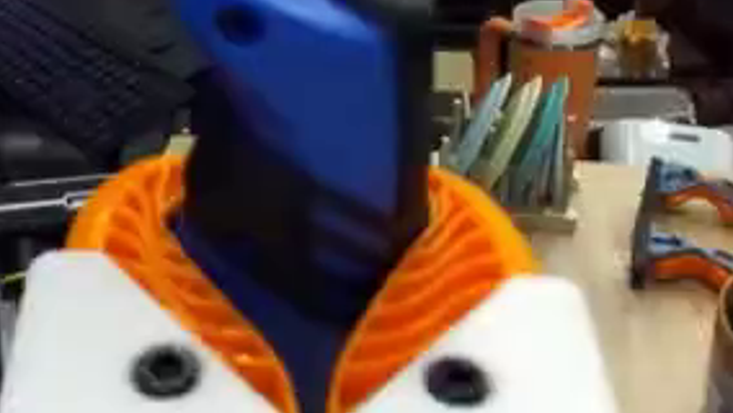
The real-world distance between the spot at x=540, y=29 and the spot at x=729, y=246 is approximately 27.8cm.
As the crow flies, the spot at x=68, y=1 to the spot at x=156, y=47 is 21.0cm.
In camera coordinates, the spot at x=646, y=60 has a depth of 148.5cm.
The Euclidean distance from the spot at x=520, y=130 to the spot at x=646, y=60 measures 77.6cm.
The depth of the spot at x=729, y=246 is 81.0cm.
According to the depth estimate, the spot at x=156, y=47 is 110.7cm from the camera.
